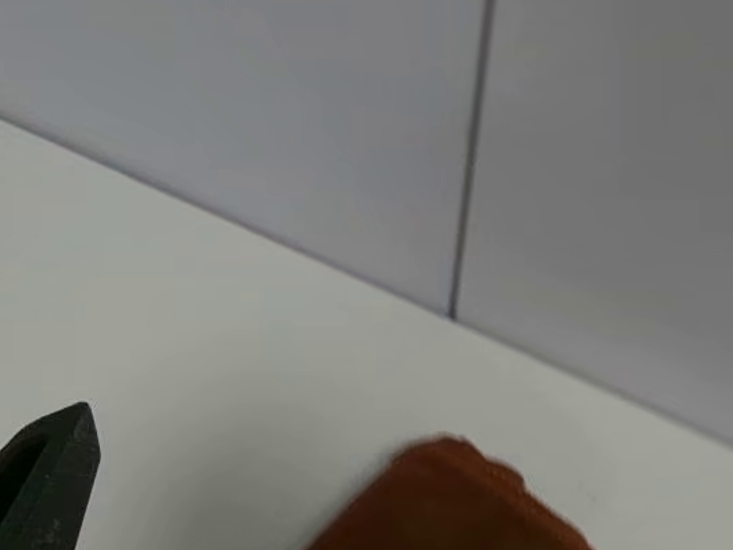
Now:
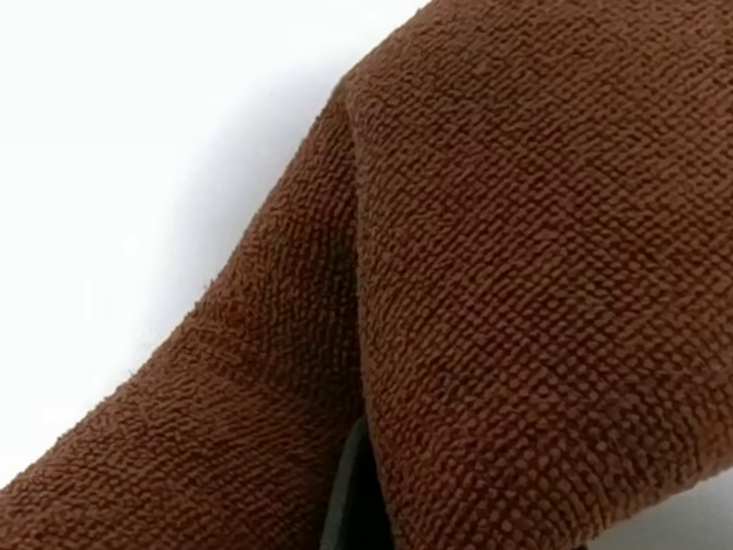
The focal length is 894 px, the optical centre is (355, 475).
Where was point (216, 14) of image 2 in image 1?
[230, 498]
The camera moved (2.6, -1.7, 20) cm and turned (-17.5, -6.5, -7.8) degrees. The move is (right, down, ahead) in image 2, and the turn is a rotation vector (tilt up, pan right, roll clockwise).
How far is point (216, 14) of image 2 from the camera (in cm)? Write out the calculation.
In image 1: (230, 498)
Lens distortion: small
With the camera's turn undone = (230, 498) rotated by (17.5, 6.5, 7.8) degrees = (347, 209)
Parallax in y = 209 - 14 = 195 px
Pixels from centre = 209 - 475 = -266 px
Depth = (focal length · move down - pixels from centre · move ahead) / parallax = (894 · (-1.7) - (-266) · 20) / 195 = (-1519.8 - (-5320)) / 195 = 3800.2 / 195 = 19.5 cm
